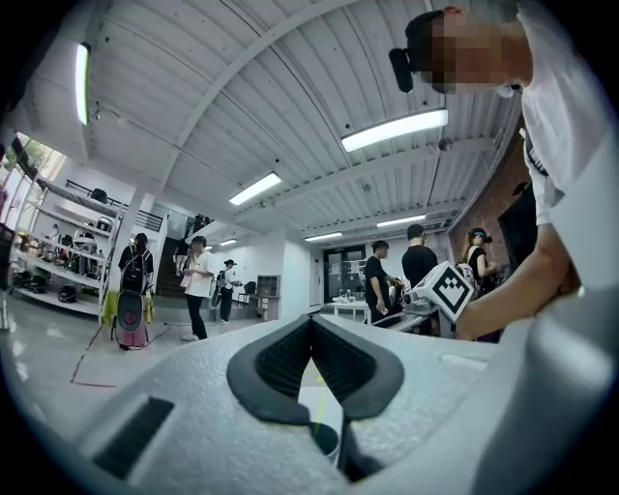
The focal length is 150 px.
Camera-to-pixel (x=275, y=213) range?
About 3.82 m from the camera.
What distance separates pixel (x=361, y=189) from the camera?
Close to 2.83 m.
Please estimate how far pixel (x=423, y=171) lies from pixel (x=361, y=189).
About 1.26 m, straight-line.
